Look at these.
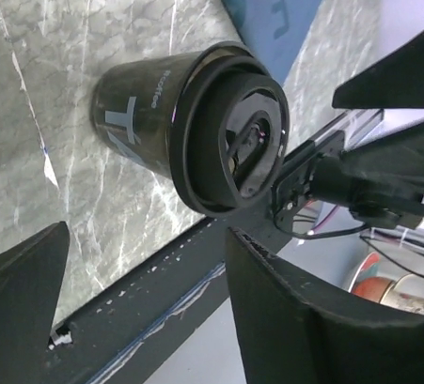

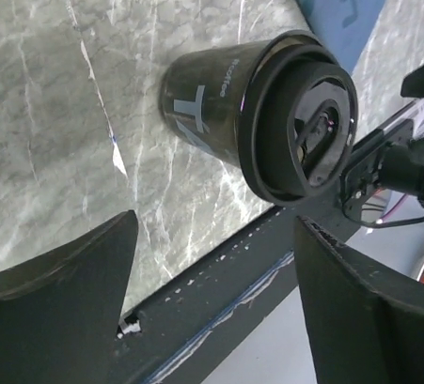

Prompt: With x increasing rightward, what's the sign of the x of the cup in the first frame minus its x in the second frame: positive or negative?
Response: negative

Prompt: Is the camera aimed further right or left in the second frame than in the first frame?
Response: left

